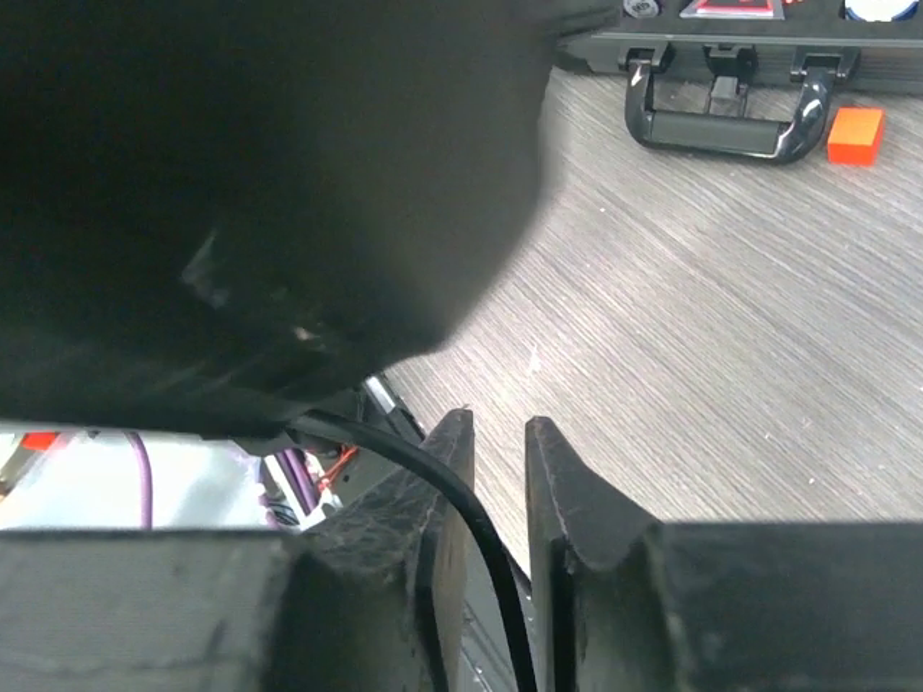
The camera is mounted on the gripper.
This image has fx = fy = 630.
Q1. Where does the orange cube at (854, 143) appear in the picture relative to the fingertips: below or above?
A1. above

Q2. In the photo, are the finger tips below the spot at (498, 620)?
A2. no

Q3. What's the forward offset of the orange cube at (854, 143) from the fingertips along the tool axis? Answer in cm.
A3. 25.7 centimeters

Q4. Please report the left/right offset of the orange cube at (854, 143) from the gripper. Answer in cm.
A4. right by 21.4 centimeters

